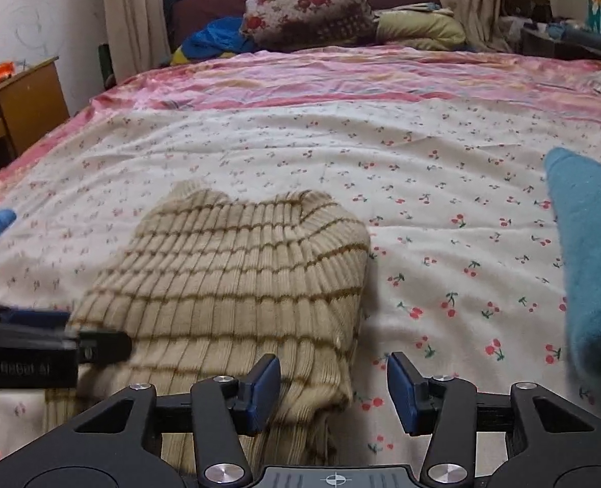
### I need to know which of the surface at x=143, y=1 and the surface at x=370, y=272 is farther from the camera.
surface at x=143, y=1

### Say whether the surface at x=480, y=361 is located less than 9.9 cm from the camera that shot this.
No.

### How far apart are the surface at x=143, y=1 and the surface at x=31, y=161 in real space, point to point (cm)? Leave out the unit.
171.7

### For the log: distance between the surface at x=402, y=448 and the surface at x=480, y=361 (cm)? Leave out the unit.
7.3

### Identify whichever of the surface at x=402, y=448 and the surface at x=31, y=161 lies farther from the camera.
surface at x=31, y=161

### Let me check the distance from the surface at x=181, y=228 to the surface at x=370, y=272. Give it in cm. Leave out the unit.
15.2

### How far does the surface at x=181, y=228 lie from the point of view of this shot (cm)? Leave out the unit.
29.4

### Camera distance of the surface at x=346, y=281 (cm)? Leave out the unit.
20.8

